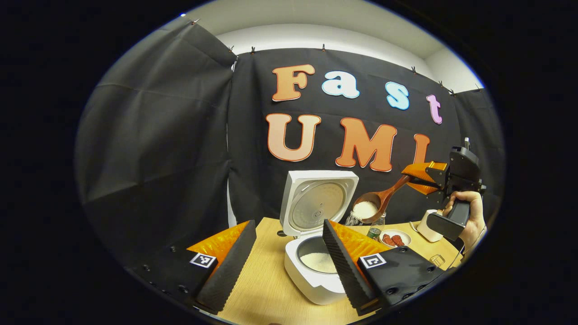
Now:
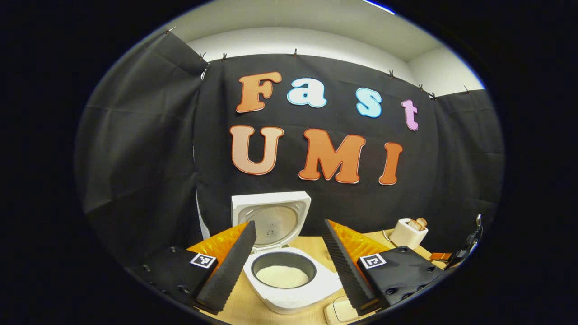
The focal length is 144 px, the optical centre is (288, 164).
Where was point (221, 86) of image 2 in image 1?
[254, 77]
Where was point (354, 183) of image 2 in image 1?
[387, 172]
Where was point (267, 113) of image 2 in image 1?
[303, 103]
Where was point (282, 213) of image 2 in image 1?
[332, 192]
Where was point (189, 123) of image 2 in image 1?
[223, 111]
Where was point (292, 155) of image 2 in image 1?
[329, 142]
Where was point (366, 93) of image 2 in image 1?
[395, 87]
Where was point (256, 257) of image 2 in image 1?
[301, 241]
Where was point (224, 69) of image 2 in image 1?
[254, 62]
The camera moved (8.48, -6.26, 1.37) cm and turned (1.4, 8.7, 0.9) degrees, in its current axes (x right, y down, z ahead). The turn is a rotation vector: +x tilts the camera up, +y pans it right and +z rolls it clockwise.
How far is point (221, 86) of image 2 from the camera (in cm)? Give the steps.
Same point in image 1: (254, 77)
Lens distortion: too large to triangulate
Depth by eye ≈ 77.8 cm
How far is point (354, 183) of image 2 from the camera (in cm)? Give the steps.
Same point in image 1: (387, 172)
Lens distortion: too large to triangulate
Depth by eye ≈ 77.0 cm
